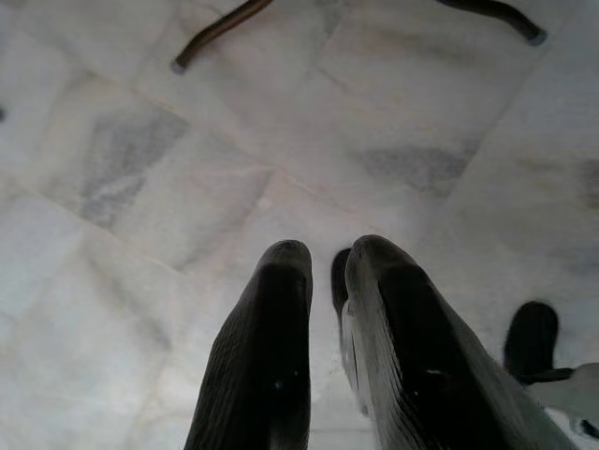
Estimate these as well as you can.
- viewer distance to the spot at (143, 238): 69 cm
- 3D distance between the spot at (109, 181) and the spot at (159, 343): 31 cm
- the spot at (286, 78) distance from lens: 68 cm
